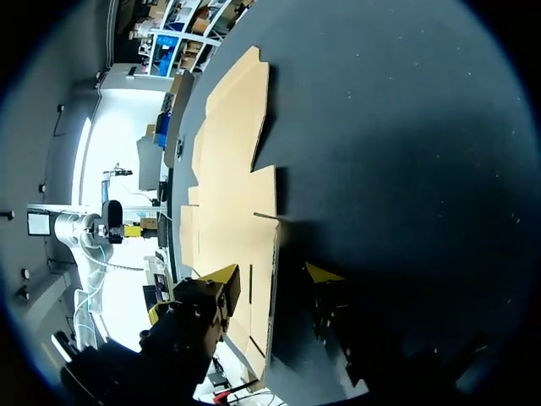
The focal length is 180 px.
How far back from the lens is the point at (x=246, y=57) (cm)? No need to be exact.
About 19 cm.
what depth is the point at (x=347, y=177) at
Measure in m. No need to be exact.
About 0.08 m.
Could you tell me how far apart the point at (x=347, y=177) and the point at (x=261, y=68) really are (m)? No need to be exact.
About 0.15 m.
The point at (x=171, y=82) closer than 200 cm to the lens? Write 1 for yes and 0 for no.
0
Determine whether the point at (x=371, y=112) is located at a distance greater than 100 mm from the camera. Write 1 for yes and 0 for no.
0
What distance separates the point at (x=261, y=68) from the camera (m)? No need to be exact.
About 0.15 m.
